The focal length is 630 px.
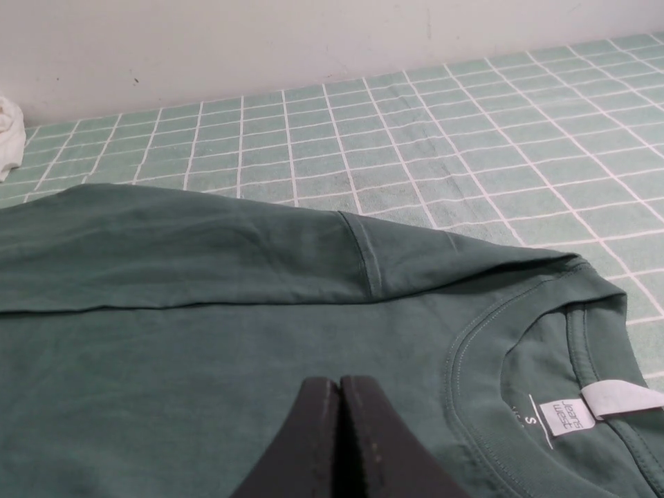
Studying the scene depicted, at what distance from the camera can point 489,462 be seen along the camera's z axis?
27.6 cm

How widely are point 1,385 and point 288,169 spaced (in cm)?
29.2

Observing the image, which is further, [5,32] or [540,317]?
[5,32]

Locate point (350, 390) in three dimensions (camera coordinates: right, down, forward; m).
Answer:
(0.003, 0.024, 0.107)

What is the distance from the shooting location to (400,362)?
337 millimetres

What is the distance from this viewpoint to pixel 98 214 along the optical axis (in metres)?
0.496

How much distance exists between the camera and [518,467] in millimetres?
273

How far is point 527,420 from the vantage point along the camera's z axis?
29.5 cm

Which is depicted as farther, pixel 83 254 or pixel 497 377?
pixel 83 254

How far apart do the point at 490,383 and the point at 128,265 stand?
0.873 ft

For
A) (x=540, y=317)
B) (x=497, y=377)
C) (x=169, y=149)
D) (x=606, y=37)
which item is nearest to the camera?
(x=497, y=377)

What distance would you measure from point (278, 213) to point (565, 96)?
345 millimetres

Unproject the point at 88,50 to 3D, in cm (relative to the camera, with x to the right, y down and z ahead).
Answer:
(-27.2, -22.2, 70.1)

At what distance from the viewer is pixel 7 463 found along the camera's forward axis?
305mm

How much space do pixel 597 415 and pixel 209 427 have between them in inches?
7.28

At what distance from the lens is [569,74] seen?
2.228 ft

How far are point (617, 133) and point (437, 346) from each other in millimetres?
315

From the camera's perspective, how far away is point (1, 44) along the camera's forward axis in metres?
0.689

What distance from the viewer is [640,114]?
1.881 feet

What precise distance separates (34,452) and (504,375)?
23.9 centimetres

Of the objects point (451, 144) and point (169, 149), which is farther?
point (169, 149)

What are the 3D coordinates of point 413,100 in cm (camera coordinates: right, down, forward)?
(8.5, -15.6, 66.7)

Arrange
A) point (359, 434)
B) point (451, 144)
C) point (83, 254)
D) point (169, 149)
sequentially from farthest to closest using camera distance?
point (169, 149)
point (451, 144)
point (83, 254)
point (359, 434)
